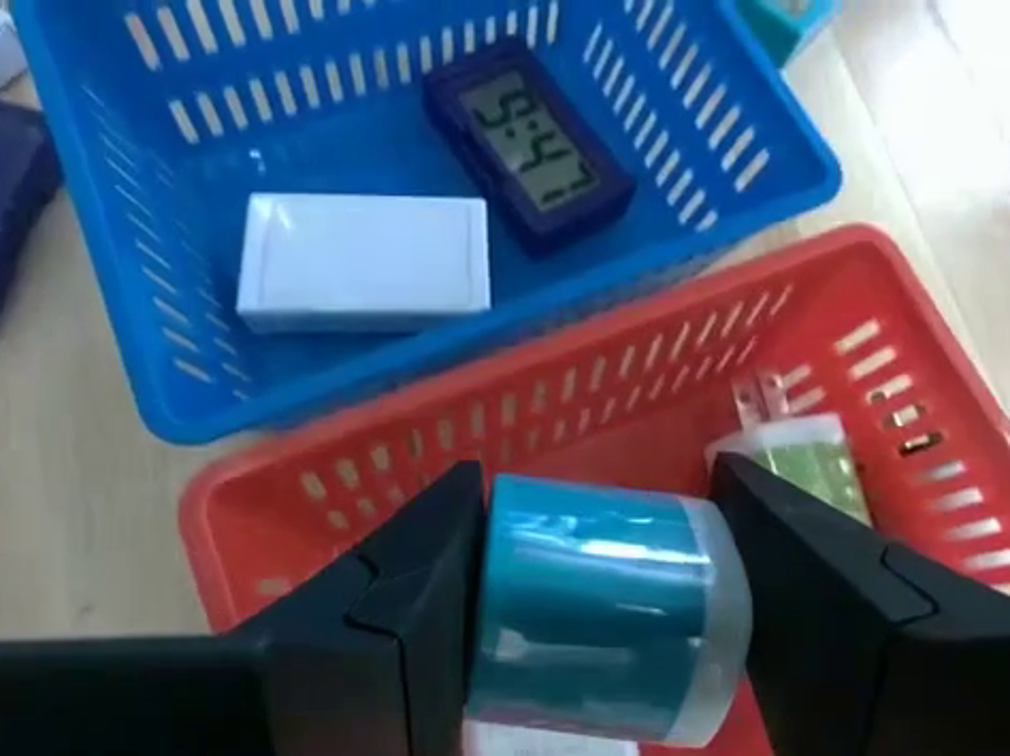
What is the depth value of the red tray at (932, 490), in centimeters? 16.0 cm.
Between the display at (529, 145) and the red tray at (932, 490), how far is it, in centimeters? 13.8 cm.
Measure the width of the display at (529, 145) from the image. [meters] 0.035 m.
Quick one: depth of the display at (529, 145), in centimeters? 20.0 cm.
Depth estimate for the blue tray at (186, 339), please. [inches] 5.9 in.
